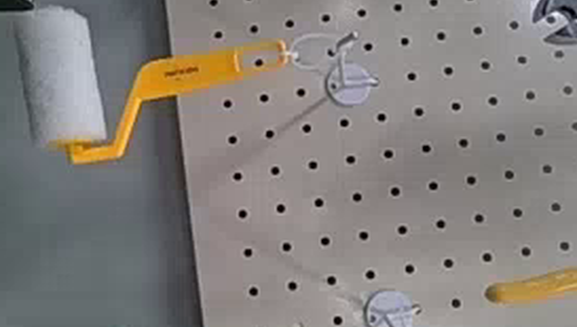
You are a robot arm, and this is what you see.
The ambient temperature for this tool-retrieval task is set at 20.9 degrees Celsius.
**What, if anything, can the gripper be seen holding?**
Nothing that can be seen.

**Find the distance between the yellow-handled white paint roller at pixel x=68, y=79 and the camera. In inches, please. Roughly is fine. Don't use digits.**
Ten inches.

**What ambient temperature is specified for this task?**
The specified ambient temperature is 20.9 degrees Celsius.

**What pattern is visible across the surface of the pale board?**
The board is covered with a regular grid of small, dark, round holes.

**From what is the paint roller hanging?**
The paint roller hangs by a white loop from a hook on the perforated board.

